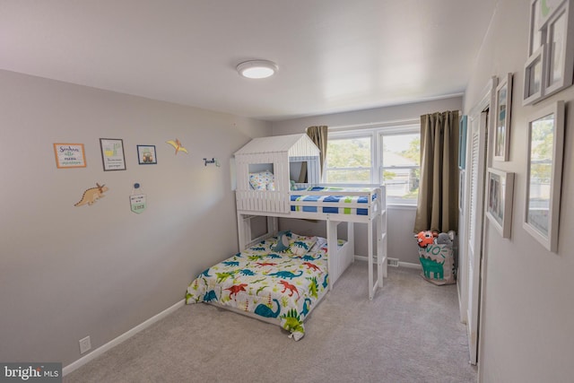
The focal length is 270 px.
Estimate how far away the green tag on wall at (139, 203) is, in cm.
268.8
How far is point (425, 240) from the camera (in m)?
3.369
